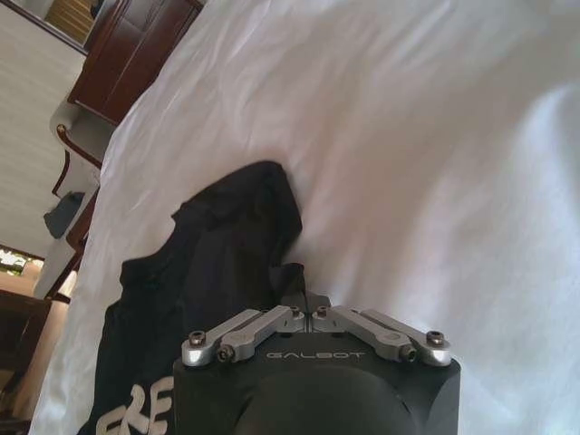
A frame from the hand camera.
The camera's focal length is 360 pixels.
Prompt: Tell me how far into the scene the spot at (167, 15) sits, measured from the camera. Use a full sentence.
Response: The distance from the camera to the spot at (167, 15) is 2468 mm.

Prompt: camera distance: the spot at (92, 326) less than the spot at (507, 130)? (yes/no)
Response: No.

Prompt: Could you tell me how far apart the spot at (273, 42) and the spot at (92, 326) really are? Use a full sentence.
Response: The real-world distance between the spot at (273, 42) and the spot at (92, 326) is approximately 531 mm.

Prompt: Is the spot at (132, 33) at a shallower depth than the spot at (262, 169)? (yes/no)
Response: No.

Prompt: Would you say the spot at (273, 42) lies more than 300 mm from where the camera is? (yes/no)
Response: Yes.

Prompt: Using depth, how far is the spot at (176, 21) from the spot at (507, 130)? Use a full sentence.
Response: The direct distance between the spot at (176, 21) and the spot at (507, 130) works out to 2840 mm.

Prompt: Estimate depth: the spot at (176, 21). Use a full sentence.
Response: The spot at (176, 21) sits 2504 mm from the camera.

